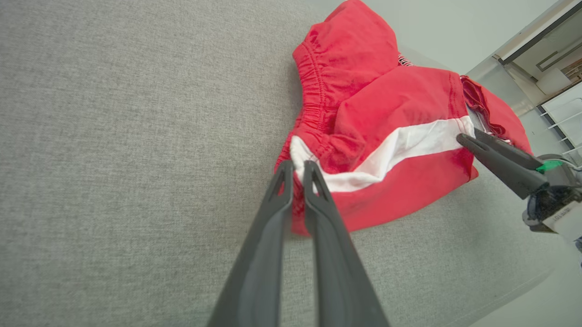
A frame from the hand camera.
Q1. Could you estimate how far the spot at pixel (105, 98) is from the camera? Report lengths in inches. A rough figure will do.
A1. 6 in

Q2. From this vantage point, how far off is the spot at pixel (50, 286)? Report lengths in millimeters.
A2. 100 mm

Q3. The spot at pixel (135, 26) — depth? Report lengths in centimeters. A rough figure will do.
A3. 17 cm

